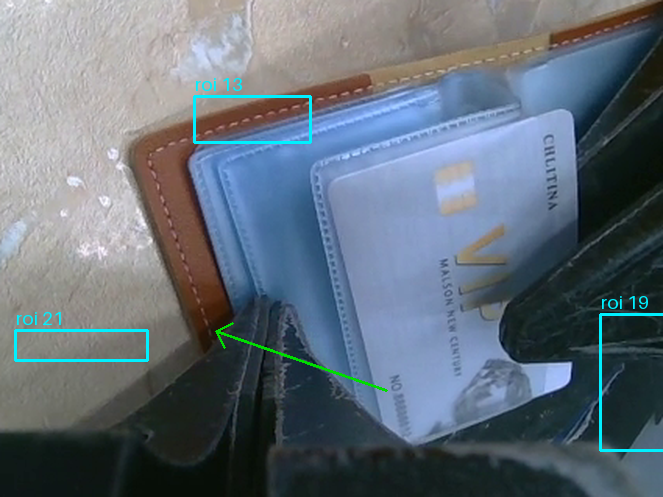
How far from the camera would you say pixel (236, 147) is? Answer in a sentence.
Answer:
Pixel (236, 147) sits 5.3 inches from the camera.
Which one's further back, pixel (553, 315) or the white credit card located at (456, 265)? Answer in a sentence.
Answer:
As for pixel (553, 315) and the white credit card located at (456, 265), the farther away is the white credit card located at (456, 265).
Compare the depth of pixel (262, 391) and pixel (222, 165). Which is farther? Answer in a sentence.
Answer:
Depth comparison of pixel (262, 391) and pixel (222, 165): the farther is pixel (222, 165).
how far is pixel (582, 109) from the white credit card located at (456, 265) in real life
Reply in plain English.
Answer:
Straight-line distance, the white credit card located at (456, 265) to pixel (582, 109): 1.9 inches.
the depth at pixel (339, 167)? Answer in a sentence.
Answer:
In this image, the depth of pixel (339, 167) is roughly 5.3 inches.
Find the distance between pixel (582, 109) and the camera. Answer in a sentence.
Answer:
The camera sees pixel (582, 109) at a depth of 5.7 inches.
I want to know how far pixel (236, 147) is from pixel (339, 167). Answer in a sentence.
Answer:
A straight line from pixel (236, 147) to pixel (339, 167) would be 0.9 inches long.
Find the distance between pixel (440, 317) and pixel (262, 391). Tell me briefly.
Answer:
Straight-line distance, pixel (440, 317) to pixel (262, 391): 2.7 inches.
